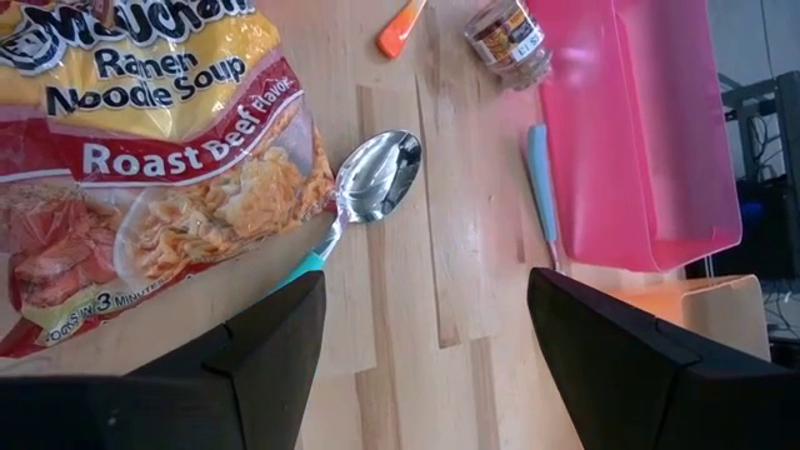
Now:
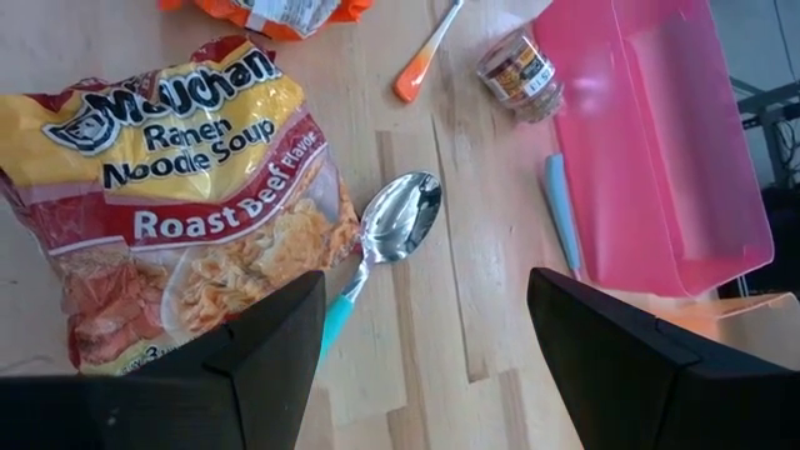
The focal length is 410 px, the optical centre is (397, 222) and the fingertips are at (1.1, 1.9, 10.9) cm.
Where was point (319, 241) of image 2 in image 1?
[290, 194]
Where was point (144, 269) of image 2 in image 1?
[94, 207]
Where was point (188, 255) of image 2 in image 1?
[145, 196]
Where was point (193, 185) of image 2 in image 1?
[151, 121]
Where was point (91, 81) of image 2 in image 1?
out of view
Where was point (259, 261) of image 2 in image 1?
[224, 208]
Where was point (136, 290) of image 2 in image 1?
[85, 229]
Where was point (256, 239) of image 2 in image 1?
[222, 184]
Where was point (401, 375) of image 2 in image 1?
[372, 337]
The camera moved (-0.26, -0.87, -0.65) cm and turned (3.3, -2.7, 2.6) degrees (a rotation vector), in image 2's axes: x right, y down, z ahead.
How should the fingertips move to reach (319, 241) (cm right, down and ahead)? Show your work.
Match in image 1: (290, 194)
Lens distortion: small
Corrected for the turn = (290, 194) rotated by (-3.3, 2.7, -2.6) degrees = (310, 222)
Disparity in y = 222 - 241 = -19 px
Pixels from centre = 222 - 222 = 0 px
Depth = (focal length * move down - pixels from centre * move ahead) / disparity = (410 * (-0.87) - 0 * (-0.65)) / (-19) = (-356.7 - 0) / (-19) = -356.7 / (-19) = 18.8 cm
Right of the camera = (x - centre x) * depth / focal length = (319 - 397) * 18.8 / 410 = -3.6 cm
Down from the camera = (y - centre y) * depth / focal length = (241 - 222) * 18.8 / 410 = 0.9 cm
From the fingertips = (right, down, depth) - fingertips = (-3.6, 0.9, 18.8) - (1.1, 1.9, 10.9) = (-4.7, -1.0, 7.9) cm
Would the fingertips close on that exact spot? no
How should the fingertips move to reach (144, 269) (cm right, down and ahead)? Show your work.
Match in image 1: (94, 207)
Lens distortion: small
Corrected for the turn = (94, 207) rotated by (-3.3, 2.7, -2.6) degrees = (123, 244)
Disparity in y = 244 - 269 = -25 px
Pixels from centre = 244 - 222 = 22 px
Depth = (focal length * move down - pixels from centre * move ahead) / disparity = (410 * (-0.87) - 22 * (-0.65)) / (-25) = (-356.7 - (-14.3)) / (-25) = -342.4 / (-25) = 13.7 cm
Right of the camera = (x - centre x) * depth / focal length = (144 - 397) * 13.7 / 410 = -8.5 cm
Down from the camera = (y - centre y) * depth / focal length = (269 - 222) * 13.7 / 410 = 1.6 cm
From the fingertips = (right, down, depth) - fingertips = (-8.5, 1.6, 13.7) - (1.1, 1.9, 10.9) = (-9.6, -0.3, 2.8) cm
Would the fingertips close on that exact spot? no
